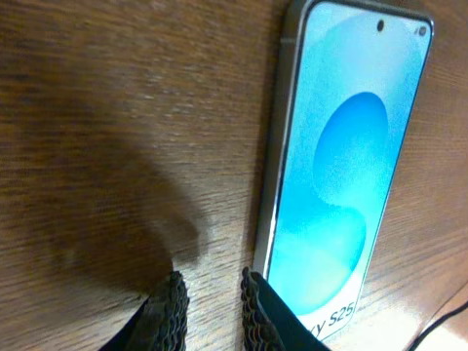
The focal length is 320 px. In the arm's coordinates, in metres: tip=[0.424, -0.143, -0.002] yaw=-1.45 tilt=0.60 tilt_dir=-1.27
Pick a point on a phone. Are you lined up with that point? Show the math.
Phone: pixel (356, 44)
Spot straight below the gripper: (197, 270)
Gap right in the image ≈ 0.048 m
Gap up in the image ≈ 0.070 m
Image right, in the arm's axes = (cos(yaw), sin(yaw)) = (cos(-1.45), sin(-1.45)) = (0.121, -0.993)
Image up, in the arm's axes = (-sin(yaw), cos(yaw)) = (0.993, 0.121)
Move = gap right × image right + gap up × image up = 0.048 × (0.121, -0.993) + 0.070 × (0.993, 0.121) = (0.075, -0.039) m
Goal = tip + move = (0.424, -0.143) + (0.075, -0.039) = (0.499, -0.182) m
Length of the move = √(0.075² + (-0.039)²) = 0.085 m
Lined up (within 0.02 m)? 0.085 ≥ 0.02, so no
